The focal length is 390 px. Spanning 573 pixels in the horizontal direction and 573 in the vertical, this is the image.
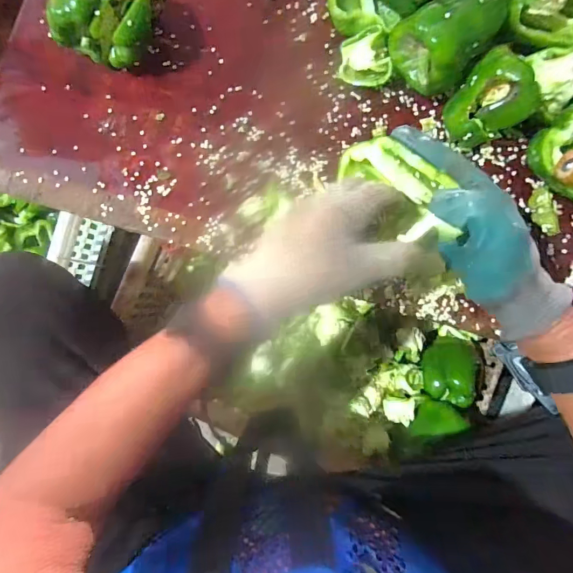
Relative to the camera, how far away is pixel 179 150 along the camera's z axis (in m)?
0.412

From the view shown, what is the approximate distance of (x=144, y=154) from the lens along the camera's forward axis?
408mm

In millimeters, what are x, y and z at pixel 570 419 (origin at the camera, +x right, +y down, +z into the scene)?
(212, 99, 325)

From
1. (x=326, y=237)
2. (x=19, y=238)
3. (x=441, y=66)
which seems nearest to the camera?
(x=326, y=237)

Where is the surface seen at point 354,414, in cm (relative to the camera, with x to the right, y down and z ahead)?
(8.4, 16.3, 52.0)

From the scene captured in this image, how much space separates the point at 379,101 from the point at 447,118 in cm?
7.0

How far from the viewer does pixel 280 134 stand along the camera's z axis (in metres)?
0.416

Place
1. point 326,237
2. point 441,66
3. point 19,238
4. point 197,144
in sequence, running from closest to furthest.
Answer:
point 326,237 < point 441,66 < point 197,144 < point 19,238

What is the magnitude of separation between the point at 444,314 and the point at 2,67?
552 mm

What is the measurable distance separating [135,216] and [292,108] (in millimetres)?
207

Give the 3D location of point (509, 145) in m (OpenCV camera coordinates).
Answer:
(0.225, -0.146, 0.420)

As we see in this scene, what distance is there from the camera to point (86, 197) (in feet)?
1.322

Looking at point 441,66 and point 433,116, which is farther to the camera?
point 433,116

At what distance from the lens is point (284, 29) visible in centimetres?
41.9

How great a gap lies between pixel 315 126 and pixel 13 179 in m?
0.339

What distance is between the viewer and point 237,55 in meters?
0.417

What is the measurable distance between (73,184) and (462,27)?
41.4cm

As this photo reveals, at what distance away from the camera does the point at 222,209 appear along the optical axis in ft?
1.347

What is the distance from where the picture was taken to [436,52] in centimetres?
36.1

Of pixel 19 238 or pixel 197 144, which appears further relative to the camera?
pixel 19 238

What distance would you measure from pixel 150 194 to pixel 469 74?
340mm

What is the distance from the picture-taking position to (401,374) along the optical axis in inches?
21.76

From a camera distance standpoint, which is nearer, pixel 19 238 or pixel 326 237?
pixel 326 237
